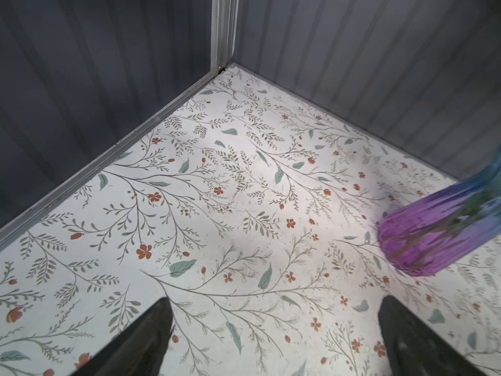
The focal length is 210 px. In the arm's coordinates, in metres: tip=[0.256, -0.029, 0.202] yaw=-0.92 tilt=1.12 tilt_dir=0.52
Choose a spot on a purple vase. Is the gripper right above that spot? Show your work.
Purple vase: at (435, 230)
Going straight down, the gripper lands at: (230, 339)
Error right in the image ≈ 0.253 m
Error up in the image ≈ 0.109 m
Image right, in the arm's axes = (cos(yaw), sin(yaw)) = (cos(-0.92), sin(-0.92)) = (0.606, -0.796)
Image up, in the arm's axes = (-sin(yaw), cos(yaw)) = (0.796, 0.606)
Move = error right · image right + error up · image up = 0.253 · (0.606, -0.796) + 0.109 · (0.796, 0.606) = (0.240, -0.135) m
Goal = tip + move = (0.256, -0.029) + (0.240, -0.135) = (0.496, -0.164) m
Distance to move = √(0.240² + (-0.135)²) = 0.275 m
Lined up (within 0.02 m)? 0.275 ≥ 0.02, so no
